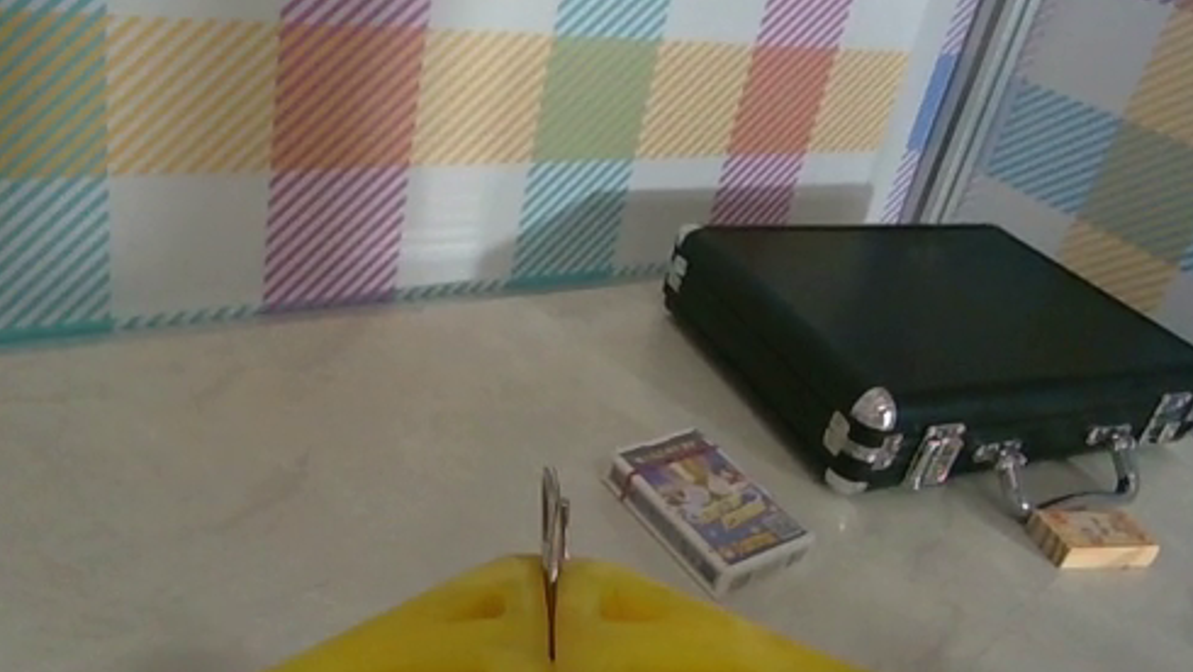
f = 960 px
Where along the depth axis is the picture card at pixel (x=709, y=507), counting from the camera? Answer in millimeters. Depth: 453 millimeters.
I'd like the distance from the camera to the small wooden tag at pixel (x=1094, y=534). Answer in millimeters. That's 497 millimeters.
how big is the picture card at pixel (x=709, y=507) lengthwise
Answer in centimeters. Maybe 8.8 centimeters.
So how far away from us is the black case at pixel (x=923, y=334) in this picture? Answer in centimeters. The black case at pixel (x=923, y=334) sits about 54.8 centimeters away.
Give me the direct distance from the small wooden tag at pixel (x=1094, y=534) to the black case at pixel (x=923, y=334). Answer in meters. The distance is about 0.133 meters.
